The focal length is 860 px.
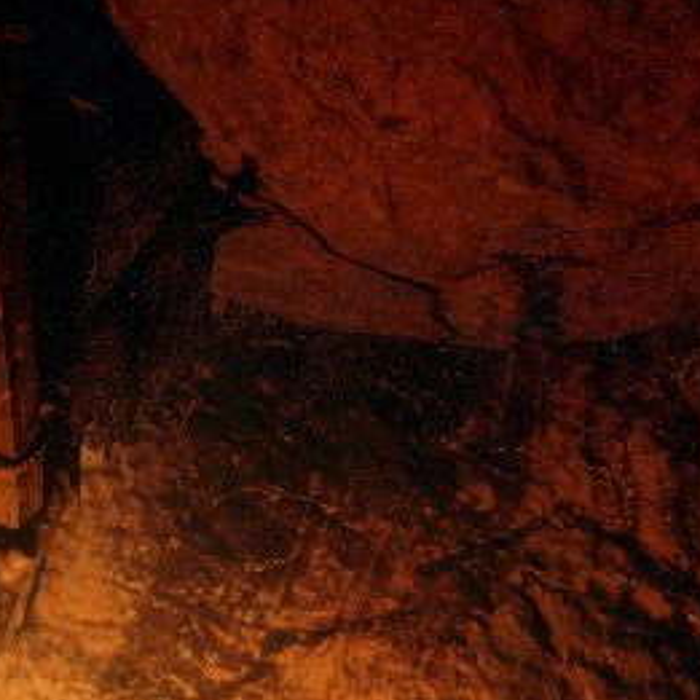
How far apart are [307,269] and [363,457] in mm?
1149

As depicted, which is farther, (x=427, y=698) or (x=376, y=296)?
(x=376, y=296)

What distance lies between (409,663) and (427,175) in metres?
2.42

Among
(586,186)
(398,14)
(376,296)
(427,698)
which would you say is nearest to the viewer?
(398,14)

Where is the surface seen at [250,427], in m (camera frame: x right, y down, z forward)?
(-0.63, 0.47, 5.24)

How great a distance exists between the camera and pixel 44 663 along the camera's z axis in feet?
15.2

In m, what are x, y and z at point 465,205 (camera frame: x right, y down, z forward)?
(0.44, -0.59, 3.56)

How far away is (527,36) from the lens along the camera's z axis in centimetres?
273

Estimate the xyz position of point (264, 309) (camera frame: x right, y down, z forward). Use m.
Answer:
(-0.57, -0.26, 5.41)

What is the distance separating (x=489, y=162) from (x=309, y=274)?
1782 mm

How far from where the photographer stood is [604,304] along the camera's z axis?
416 centimetres

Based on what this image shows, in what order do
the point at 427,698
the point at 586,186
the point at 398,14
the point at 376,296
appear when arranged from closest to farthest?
the point at 398,14 → the point at 586,186 → the point at 427,698 → the point at 376,296

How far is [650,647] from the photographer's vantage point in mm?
4208

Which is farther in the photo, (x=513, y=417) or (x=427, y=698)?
(x=513, y=417)

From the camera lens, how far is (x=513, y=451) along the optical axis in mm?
4714

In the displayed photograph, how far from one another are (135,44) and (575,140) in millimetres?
1698

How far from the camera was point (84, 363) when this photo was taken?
357 centimetres

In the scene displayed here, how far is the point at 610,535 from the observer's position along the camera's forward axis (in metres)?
4.40

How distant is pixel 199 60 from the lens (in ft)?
10.7

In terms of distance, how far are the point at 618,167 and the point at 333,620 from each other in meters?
2.79

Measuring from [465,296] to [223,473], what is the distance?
72.4 inches

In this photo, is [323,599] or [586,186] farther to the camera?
[323,599]

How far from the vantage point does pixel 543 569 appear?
14.8 ft
